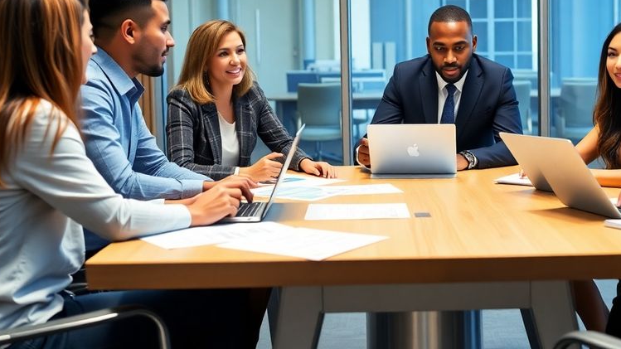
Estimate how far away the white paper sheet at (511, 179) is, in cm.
263.3
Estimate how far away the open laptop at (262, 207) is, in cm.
198.5
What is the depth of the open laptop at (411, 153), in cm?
286.3
